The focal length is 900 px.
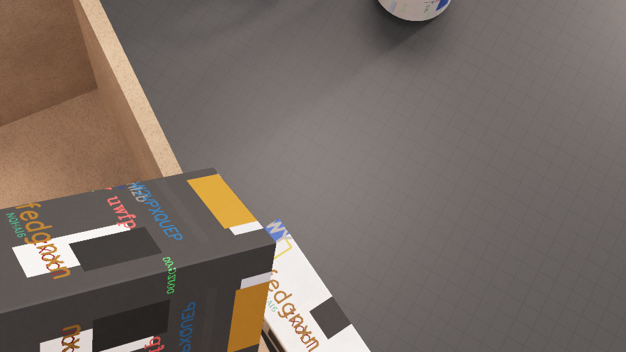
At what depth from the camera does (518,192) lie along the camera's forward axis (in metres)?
0.686

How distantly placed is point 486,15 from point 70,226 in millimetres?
458

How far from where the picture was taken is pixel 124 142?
653mm

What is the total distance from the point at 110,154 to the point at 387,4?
0.807ft

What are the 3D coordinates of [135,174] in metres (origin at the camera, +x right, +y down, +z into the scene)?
(-0.130, -0.001, 0.656)

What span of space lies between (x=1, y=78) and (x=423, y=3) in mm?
315

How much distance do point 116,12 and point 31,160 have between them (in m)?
0.136

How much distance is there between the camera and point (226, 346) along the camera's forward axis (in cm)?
41.3

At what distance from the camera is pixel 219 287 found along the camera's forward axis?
1.273 ft

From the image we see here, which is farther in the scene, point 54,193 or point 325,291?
point 54,193

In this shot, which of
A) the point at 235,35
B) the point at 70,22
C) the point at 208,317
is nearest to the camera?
the point at 208,317

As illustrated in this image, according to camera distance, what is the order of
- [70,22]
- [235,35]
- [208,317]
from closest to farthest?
[208,317] → [70,22] → [235,35]

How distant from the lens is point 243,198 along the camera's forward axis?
66.2cm

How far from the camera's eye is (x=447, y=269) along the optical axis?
66.0 centimetres

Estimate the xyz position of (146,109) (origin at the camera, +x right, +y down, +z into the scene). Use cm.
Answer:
(-9.2, -3.7, 49.5)

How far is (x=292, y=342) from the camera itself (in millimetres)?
592

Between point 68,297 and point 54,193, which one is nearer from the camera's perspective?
point 68,297

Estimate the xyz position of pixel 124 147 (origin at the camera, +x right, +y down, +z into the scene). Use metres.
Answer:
(-0.139, -0.021, 0.662)

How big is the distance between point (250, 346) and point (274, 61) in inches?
12.85

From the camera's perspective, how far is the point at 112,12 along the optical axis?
2.301ft

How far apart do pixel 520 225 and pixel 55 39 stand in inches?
14.15

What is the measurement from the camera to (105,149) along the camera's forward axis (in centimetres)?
66.0
